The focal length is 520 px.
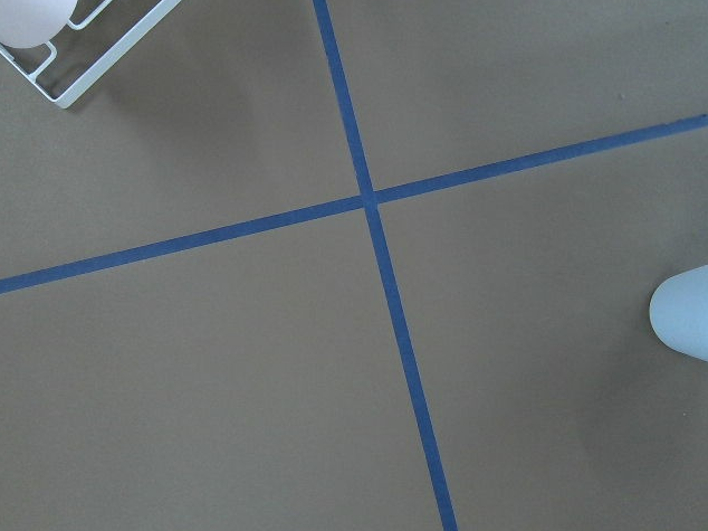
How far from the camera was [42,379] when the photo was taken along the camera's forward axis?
0.37 m

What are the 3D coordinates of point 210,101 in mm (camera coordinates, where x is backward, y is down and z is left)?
(-385, -121, 106)

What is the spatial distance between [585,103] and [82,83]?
372 mm

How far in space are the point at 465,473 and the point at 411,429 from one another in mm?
49

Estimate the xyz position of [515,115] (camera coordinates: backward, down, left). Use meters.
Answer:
(-0.390, -0.112, -0.121)

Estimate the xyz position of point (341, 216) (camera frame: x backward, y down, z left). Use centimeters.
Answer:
(-38.1, -3.6, 0.9)

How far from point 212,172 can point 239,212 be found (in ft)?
0.12

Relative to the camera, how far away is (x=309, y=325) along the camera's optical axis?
37.5 centimetres

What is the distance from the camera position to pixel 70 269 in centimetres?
37.4

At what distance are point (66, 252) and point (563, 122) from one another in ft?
1.24

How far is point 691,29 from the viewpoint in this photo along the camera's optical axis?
1.306 ft

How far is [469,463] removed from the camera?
371 mm

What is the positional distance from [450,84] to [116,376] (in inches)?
12.74

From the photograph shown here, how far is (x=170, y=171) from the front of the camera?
1.248ft

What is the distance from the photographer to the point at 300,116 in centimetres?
38.6

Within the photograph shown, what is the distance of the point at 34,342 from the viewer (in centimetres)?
36.9

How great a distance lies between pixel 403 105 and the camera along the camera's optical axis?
388 mm

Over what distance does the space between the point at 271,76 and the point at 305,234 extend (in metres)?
0.12
